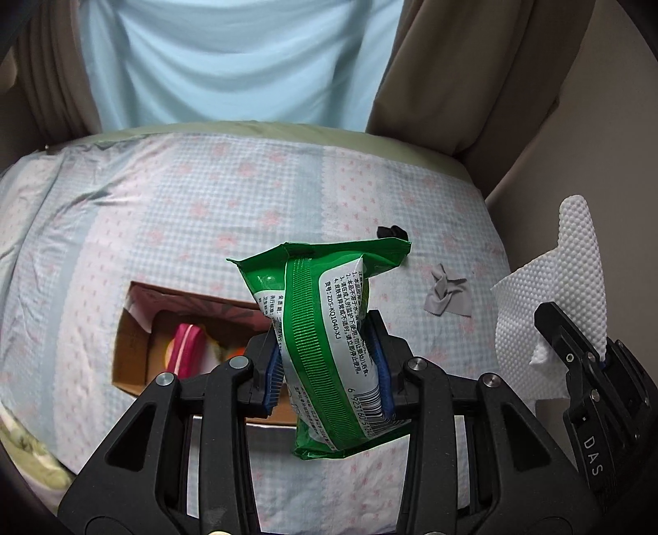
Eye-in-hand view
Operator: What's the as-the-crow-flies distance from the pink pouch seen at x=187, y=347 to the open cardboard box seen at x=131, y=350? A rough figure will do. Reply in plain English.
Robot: Somewhere around 12 cm.
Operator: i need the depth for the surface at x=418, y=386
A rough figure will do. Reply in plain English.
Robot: Somewhere near 7 cm.
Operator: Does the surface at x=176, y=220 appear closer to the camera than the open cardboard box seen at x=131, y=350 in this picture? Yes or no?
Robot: No.
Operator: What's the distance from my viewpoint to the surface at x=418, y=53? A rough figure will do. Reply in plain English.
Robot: Estimated at 51 cm.
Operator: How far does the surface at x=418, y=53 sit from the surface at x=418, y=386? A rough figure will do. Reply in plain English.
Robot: It's about 77 cm.
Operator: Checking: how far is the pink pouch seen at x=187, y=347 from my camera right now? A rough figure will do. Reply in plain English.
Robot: About 30 cm.
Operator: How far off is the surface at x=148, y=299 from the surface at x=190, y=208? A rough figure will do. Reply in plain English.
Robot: Roughly 24 cm in a straight line.
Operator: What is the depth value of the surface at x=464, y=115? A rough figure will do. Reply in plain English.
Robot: 63 cm from the camera.
